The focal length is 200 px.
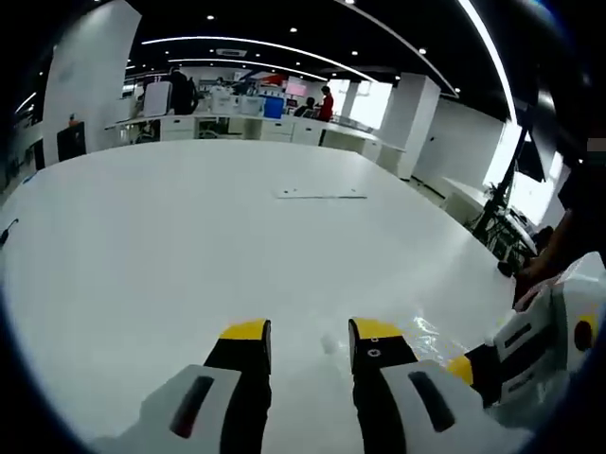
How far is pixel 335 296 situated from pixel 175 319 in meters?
0.22

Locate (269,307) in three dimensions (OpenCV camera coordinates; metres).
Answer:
(-0.050, 0.104, 0.240)

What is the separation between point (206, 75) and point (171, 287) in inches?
297.30

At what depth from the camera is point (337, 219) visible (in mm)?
463

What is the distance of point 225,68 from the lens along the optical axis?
4.73 meters

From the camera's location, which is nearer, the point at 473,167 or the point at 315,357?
the point at 315,357

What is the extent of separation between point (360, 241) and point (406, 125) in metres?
4.57

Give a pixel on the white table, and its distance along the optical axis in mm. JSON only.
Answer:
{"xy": [188, 235], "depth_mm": 302}

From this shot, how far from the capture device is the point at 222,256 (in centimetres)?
28.8

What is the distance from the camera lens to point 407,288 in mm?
325

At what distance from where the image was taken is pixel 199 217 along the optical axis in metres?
0.35

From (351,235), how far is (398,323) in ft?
0.70

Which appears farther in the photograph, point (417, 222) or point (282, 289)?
point (417, 222)

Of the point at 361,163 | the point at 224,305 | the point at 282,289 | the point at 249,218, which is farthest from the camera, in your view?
the point at 361,163

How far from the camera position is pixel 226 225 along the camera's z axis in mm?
352

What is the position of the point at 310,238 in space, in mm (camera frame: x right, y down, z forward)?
(4, 22, 380)

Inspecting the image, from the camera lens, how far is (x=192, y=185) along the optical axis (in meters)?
0.44

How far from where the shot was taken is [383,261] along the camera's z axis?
0.38m
